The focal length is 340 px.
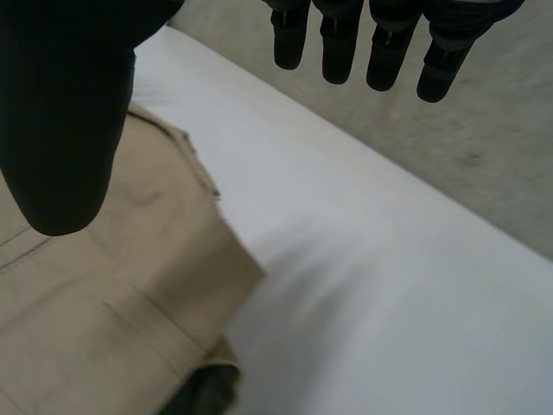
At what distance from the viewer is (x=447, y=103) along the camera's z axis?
21.59 inches

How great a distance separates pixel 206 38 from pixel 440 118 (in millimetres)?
576

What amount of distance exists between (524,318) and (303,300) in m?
0.26

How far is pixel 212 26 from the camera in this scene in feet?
2.63

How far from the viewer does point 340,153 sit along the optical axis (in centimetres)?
54.7

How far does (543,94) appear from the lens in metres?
0.47

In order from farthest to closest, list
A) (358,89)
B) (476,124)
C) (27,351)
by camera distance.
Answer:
1. (358,89)
2. (476,124)
3. (27,351)

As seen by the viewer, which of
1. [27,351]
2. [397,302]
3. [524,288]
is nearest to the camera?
[27,351]

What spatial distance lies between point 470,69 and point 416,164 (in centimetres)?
16.8

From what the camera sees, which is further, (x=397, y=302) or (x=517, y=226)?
(x=517, y=226)

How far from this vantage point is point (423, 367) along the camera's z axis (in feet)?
0.83

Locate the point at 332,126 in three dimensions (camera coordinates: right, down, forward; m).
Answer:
(0.112, -0.149, 0.652)

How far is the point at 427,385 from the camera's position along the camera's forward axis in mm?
243

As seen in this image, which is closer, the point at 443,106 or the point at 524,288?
the point at 524,288

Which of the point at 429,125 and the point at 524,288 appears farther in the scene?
the point at 429,125

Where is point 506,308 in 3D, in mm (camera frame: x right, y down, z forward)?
(249, 111, 360)

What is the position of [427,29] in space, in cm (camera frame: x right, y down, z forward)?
(24.4, -27.7, 53.5)

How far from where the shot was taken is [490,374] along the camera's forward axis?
0.895ft

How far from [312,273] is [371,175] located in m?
0.28

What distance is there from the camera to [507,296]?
0.38 m

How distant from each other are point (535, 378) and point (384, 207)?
0.23m

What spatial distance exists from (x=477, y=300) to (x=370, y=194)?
0.18m

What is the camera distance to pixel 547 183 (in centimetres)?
49.7
